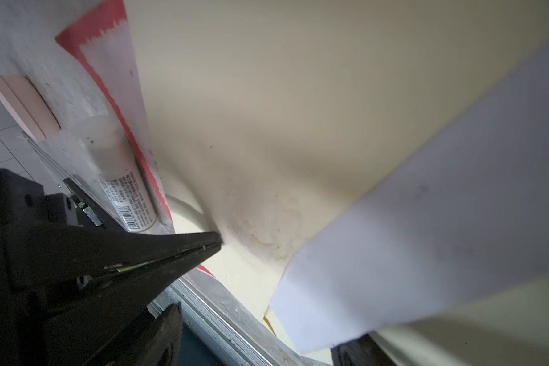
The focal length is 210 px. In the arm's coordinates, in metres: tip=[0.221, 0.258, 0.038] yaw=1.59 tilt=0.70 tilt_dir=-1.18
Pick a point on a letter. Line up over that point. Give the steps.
Letter: pixel (413, 238)
Where the gripper would land: (274, 277)
Offset right in the image: about 0.037 m
Offset up in the image: about 0.058 m
Image right, in the arm's axes = (cos(yaw), sin(yaw)) = (cos(1.59), sin(1.59)) = (-0.019, 1.000)
Image up, in the arm's axes = (-sin(yaw), cos(yaw)) = (-1.000, -0.019)
Move = offset right * image right + offset up * image up = 0.037 * (-0.019, 1.000) + 0.058 * (-1.000, -0.019) = (-0.059, 0.036) m
New position = tip + move = (0.221, 0.258) + (-0.059, 0.036) = (0.162, 0.294) m
Distance to move = sqrt((-0.059)^2 + 0.036^2) = 0.069 m
Lined up before moving (within 0.02 m)? 0.069 >= 0.02, so no
